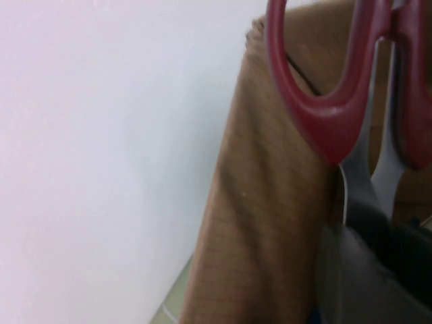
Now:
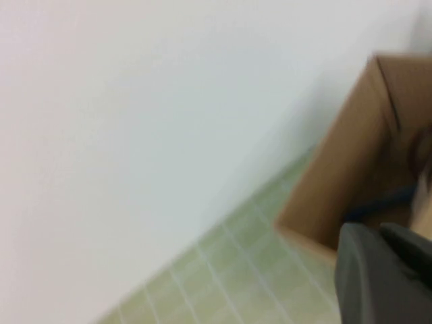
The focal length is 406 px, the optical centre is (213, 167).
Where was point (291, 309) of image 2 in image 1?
out of view
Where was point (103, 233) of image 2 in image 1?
out of view
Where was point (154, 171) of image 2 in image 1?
out of view
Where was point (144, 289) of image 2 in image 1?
out of view
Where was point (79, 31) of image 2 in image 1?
out of view
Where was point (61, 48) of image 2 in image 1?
out of view
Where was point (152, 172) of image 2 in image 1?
out of view
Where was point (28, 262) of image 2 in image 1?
out of view
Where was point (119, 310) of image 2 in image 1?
out of view
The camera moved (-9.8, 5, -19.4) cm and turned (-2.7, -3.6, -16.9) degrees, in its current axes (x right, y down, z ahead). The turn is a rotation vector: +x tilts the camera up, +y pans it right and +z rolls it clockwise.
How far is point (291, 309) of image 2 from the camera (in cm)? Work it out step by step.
Match in image 1: out of view, so can't triangulate
Estimated depth: about 44.7 cm
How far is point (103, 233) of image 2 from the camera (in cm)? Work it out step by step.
Match in image 1: out of view, so can't triangulate
Estimated depth: about 44.5 cm
